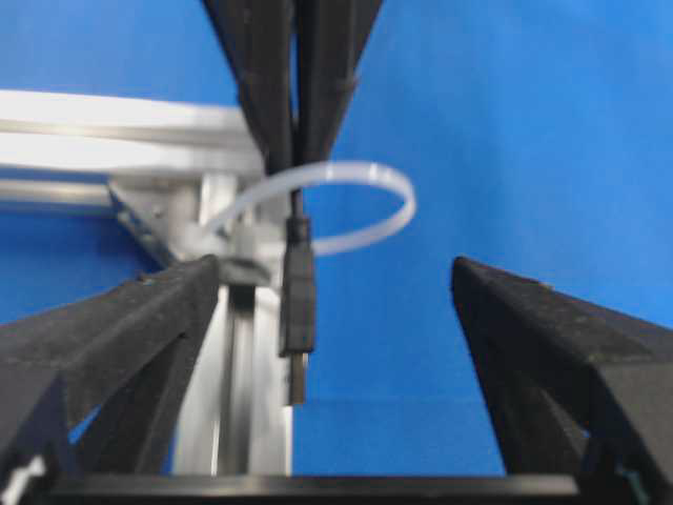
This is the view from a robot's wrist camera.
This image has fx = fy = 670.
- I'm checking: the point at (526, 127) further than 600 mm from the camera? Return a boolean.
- False
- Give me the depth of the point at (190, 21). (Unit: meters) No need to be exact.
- Roughly 0.29 m.
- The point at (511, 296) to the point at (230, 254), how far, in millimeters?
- Roughly 99 mm.
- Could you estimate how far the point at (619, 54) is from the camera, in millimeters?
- Roughly 321 mm.
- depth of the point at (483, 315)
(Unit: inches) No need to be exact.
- Roughly 5 in.
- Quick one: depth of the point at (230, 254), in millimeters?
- Roughly 194 mm.
